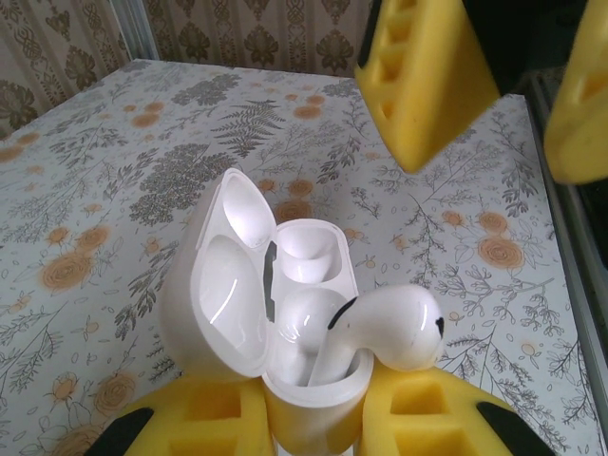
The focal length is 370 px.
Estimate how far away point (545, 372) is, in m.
0.258
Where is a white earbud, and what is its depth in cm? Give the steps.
Position in the image: (395, 322)
Opposite edges: (324, 340), (443, 321)
Apparent size = √((443 - 324)² + (340 - 321)²) = 121 px
Real size ≈ 2.5 cm
Distance from the camera = focal length × real size / apparent size = 370 × 2.5 / 121 = 7.6 cm
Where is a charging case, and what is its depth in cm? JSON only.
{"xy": [231, 322], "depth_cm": 7.2}
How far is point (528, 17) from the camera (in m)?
0.129
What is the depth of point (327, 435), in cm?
7.4
